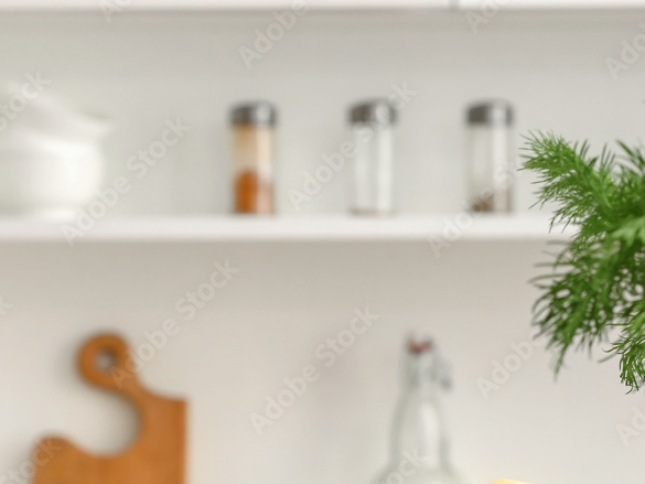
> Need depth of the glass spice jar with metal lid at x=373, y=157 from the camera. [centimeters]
152.3 centimeters
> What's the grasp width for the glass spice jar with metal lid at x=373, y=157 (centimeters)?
3.6 centimeters
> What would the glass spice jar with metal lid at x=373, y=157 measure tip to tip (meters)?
0.106 meters
